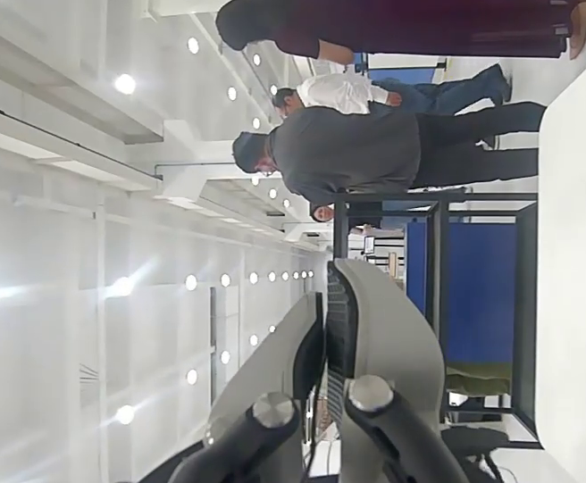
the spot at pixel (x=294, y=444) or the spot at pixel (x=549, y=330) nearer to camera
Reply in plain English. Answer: I'd say the spot at pixel (x=294, y=444).
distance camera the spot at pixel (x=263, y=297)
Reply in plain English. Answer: Somewhere near 607.4 cm.
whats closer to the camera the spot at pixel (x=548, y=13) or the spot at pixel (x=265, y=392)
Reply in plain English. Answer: I'd say the spot at pixel (x=265, y=392).
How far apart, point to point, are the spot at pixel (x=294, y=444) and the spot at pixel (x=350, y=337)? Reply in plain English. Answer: The distance is about 3.0 cm.
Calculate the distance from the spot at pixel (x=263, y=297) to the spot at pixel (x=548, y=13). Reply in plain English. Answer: Approximately 483.6 cm.
